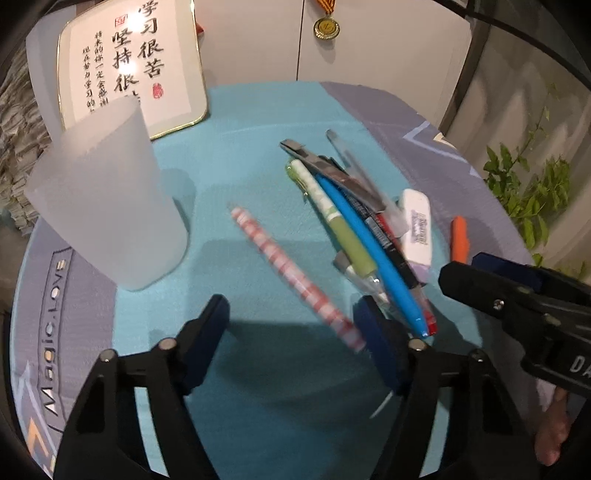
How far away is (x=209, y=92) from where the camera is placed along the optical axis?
0.966 ft

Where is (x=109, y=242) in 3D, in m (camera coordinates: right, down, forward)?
(-0.090, 0.001, 0.081)

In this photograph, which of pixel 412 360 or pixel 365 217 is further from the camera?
pixel 365 217

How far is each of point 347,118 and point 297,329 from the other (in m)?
0.258

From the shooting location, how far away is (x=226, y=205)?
6.37 inches

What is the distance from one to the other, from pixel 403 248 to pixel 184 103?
0.271 m

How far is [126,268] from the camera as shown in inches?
3.91

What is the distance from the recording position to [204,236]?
14.6 cm

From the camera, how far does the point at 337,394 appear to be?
96mm

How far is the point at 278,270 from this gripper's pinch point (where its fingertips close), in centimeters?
2.1

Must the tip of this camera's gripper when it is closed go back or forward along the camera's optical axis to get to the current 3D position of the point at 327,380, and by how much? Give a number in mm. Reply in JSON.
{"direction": "back", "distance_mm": 30}

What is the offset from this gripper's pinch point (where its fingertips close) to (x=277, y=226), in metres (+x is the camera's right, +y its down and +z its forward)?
(-0.013, -0.045, 0.024)

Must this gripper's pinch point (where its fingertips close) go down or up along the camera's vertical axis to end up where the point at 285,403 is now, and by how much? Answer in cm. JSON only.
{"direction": "down", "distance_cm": 4.7}

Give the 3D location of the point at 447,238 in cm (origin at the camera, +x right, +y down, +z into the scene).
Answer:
(12.7, -0.2, 16.0)

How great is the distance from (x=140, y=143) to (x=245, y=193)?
0.330 feet

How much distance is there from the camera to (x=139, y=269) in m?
0.107

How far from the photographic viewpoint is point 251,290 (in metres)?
0.127

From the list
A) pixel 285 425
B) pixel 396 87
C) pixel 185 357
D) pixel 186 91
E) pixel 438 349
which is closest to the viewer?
pixel 185 357

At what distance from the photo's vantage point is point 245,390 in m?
0.095

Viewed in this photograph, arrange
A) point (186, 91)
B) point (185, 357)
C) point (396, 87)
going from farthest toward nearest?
point (396, 87) > point (186, 91) > point (185, 357)

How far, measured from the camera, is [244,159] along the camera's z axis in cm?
19.3

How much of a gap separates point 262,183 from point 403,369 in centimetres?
15.9

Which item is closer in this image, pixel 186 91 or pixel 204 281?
pixel 204 281

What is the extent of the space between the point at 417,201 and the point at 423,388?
0.143 meters

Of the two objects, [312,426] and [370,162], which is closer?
[312,426]

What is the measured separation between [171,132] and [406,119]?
332 mm

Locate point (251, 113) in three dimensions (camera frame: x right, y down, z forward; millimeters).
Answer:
(-56, -158, 246)
